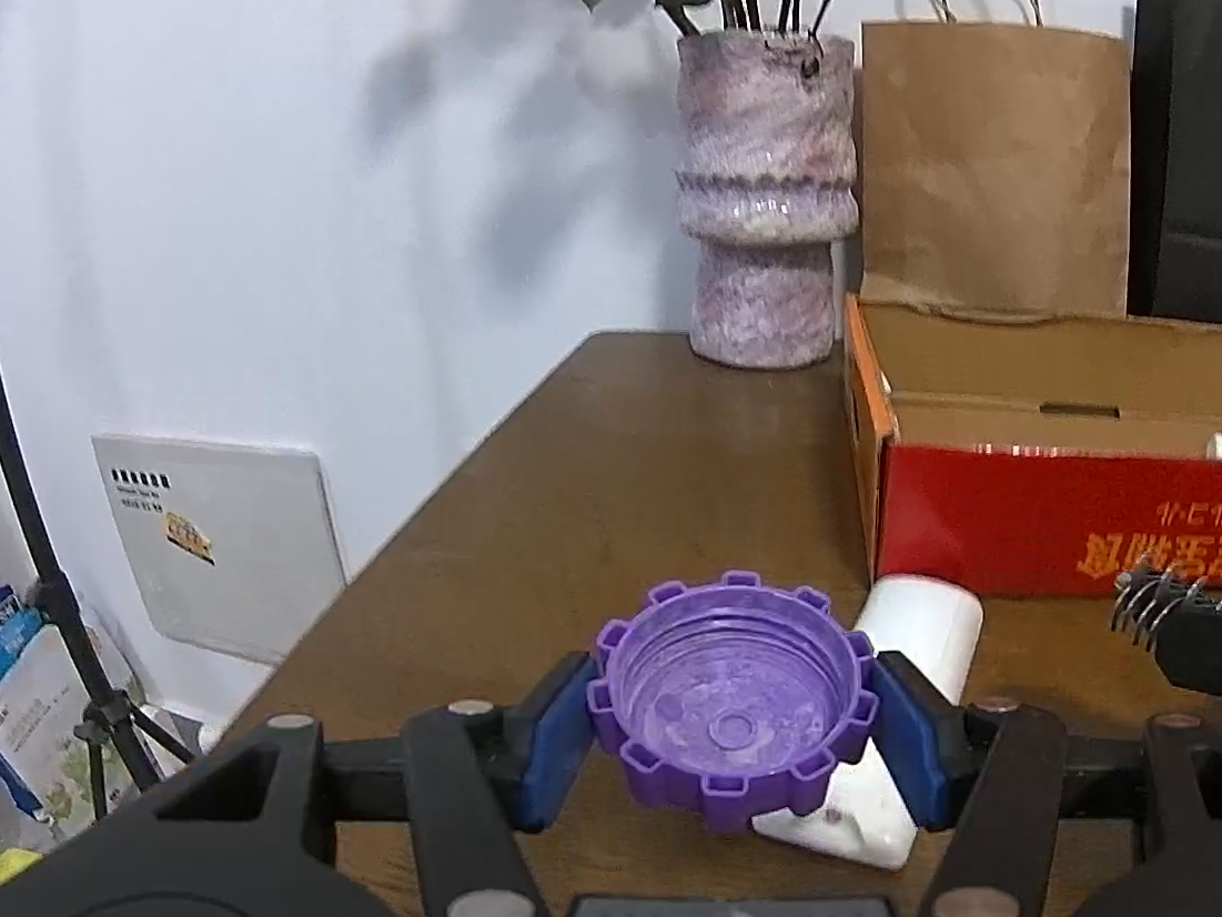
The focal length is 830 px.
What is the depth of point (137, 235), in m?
0.764
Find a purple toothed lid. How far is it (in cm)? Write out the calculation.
Location: (731, 695)
Endpoints: (594, 724), (867, 679)
Span in the image = sqrt((867 - 594)^2 + (724 - 679)^2) = 277 px
Real span: about 4.8 cm
Depth = focal length * real span / span in the image = 830 * 4.8 / 277 = 14.4 cm
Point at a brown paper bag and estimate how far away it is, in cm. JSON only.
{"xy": [991, 129], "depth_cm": 55.3}
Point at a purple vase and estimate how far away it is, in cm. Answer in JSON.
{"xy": [769, 163], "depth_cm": 52.4}
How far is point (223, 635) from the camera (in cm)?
98.7
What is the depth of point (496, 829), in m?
0.074
